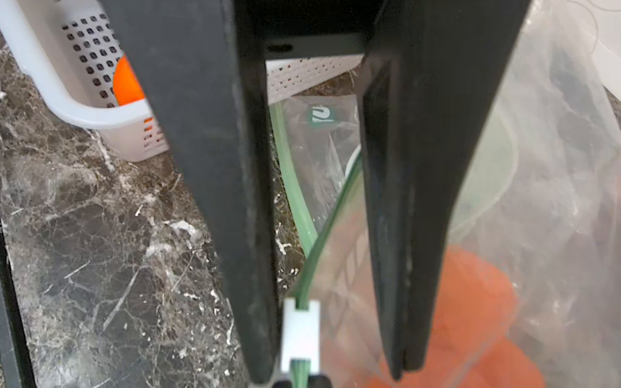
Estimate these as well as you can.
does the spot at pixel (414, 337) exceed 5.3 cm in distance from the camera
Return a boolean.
True
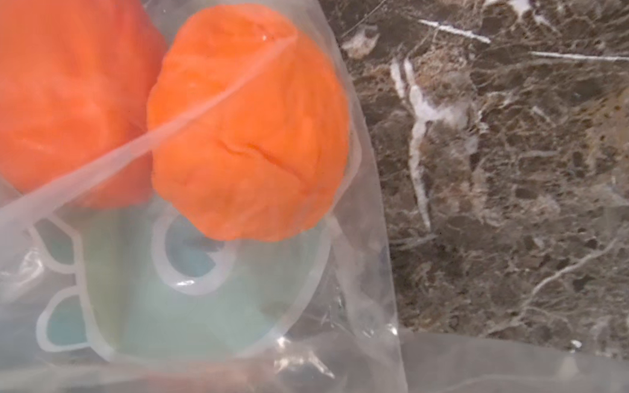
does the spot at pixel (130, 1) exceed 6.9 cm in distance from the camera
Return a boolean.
True
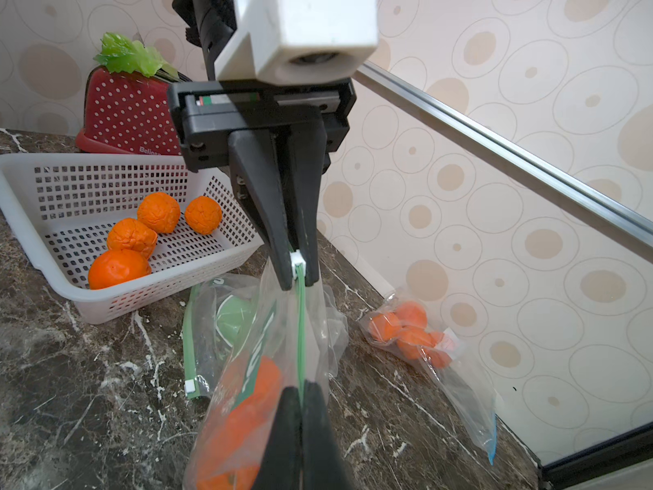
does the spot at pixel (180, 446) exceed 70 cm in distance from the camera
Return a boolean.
False
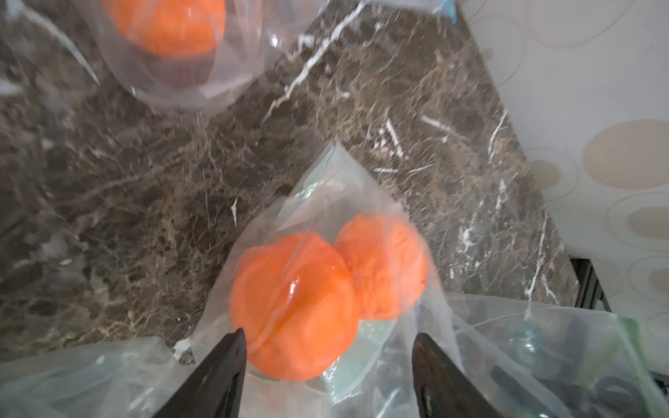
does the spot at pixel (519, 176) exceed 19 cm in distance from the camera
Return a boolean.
True
